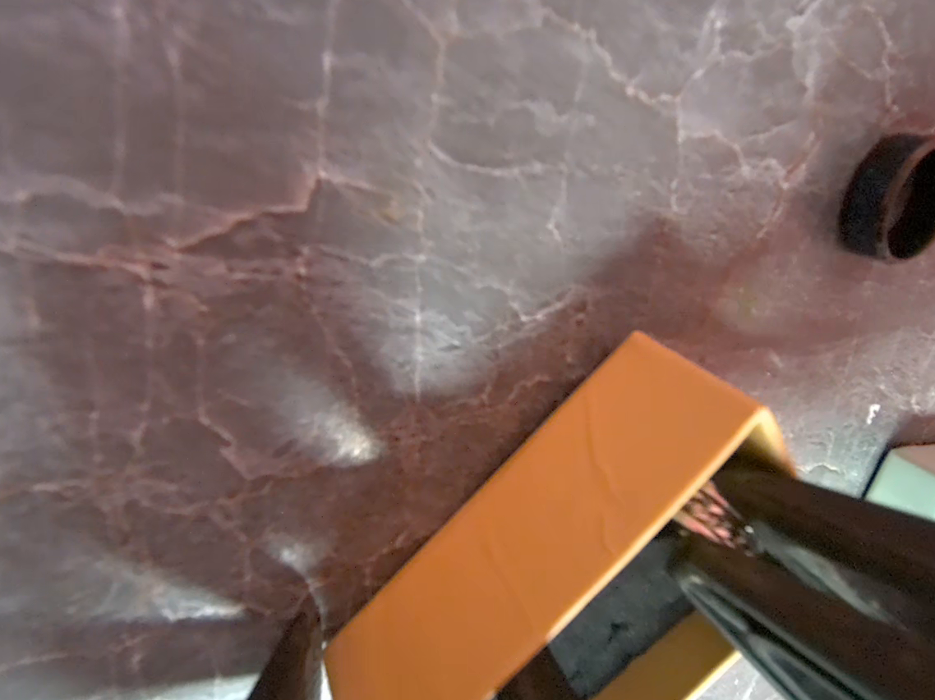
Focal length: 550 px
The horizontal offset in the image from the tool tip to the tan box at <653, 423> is 3.6 centimeters right.
